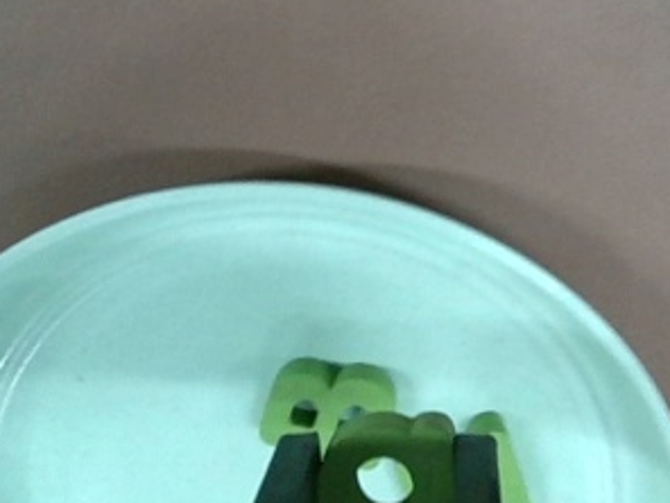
I'm checking: pixel (143, 80) further than 50 cm from the camera? Format: JSON
Answer: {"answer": false}
Compute the depth of pixel (551, 388) in camera coordinates. I need it in cm. Round it. Format: JSON
Answer: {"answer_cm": 22}
the depth at pixel (544, 248) (cm)? Round it. Format: JSON
Answer: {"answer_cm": 21}
What depth would a depth sensor at the camera report for pixel (345, 123) (cm)? Round it. Format: JSON
Answer: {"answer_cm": 21}
Range to pixel (304, 53) (cm)? Round it. Format: JSON
Answer: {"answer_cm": 20}
Tell me if pixel (189, 103) is beyond 9 cm from the camera. Format: JSON
Answer: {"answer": true}
